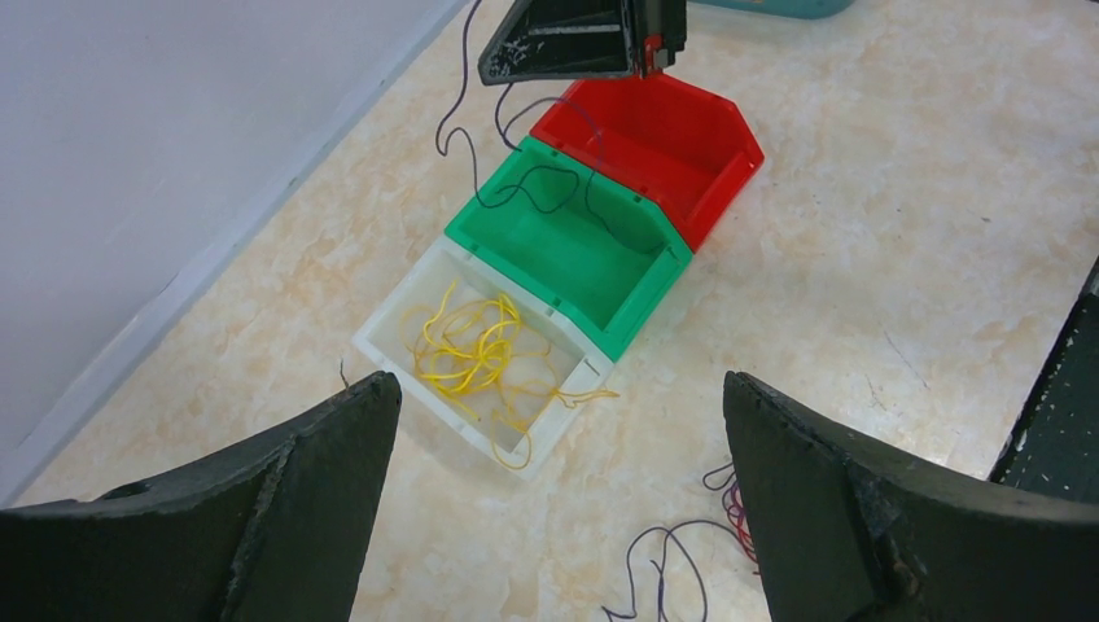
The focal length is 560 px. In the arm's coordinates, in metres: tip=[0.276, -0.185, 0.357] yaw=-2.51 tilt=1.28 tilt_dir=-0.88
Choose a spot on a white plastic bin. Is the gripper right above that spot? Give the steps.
White plastic bin: at (447, 264)
Spot straight below the gripper: (642, 496)
Gap right in the image ≈ -0.155 m
Gap up in the image ≈ 0.193 m
Image right, in the arm's axes = (cos(yaw), sin(yaw)) = (cos(-2.51), sin(-2.51)) = (-0.807, -0.590)
Image up, in the arm's axes = (-sin(yaw), cos(yaw)) = (0.590, -0.807)
Move = gap right × image right + gap up × image up = -0.155 × (-0.807, -0.590) + 0.193 × (0.590, -0.807) = (0.239, -0.064) m
New position = tip + move = (0.276, -0.185) + (0.239, -0.064) = (0.515, -0.249) m
Length of the move = √(0.239² + (-0.064)²) = 0.247 m
Lined up (within 0.02 m)? 0.247 ≥ 0.02, so no
